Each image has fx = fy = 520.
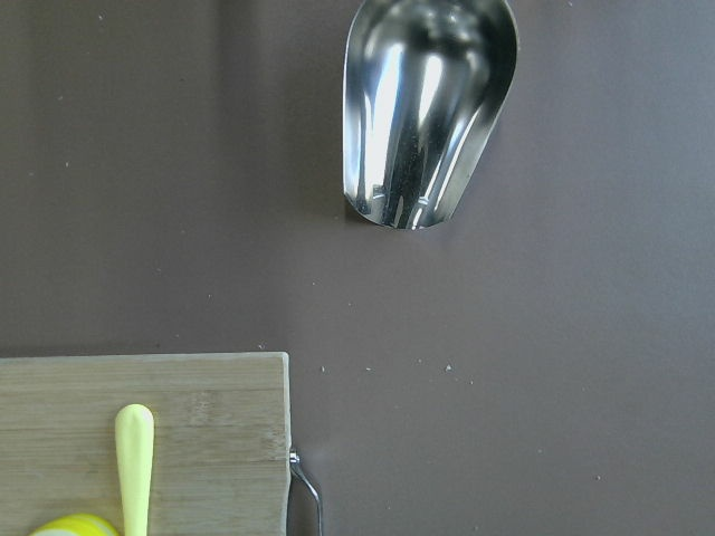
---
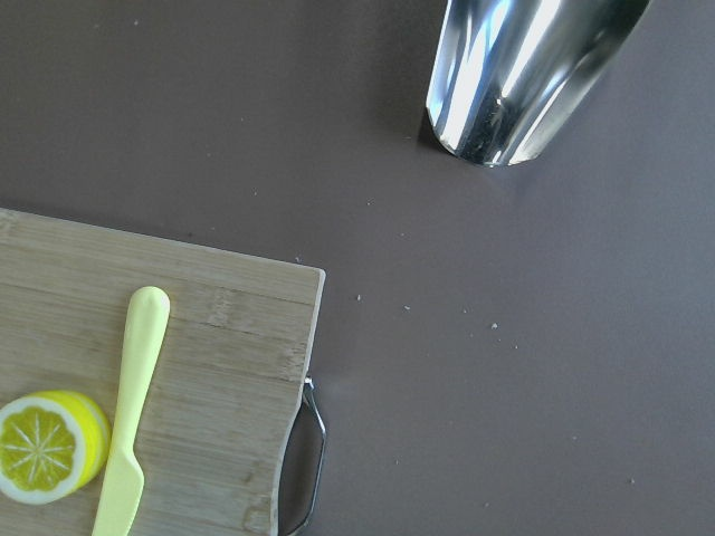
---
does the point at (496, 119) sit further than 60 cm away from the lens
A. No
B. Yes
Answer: A.
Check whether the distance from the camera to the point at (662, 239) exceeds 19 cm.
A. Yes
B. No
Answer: A.
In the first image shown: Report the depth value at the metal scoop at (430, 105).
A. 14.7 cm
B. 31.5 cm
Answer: B.
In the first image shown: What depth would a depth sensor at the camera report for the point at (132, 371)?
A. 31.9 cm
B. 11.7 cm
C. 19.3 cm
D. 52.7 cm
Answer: A.
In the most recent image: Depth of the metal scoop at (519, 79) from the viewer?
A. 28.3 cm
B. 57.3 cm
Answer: A.
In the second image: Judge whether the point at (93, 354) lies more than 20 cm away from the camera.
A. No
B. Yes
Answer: B.
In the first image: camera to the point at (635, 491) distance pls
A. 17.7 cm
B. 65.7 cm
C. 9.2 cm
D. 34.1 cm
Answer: D.
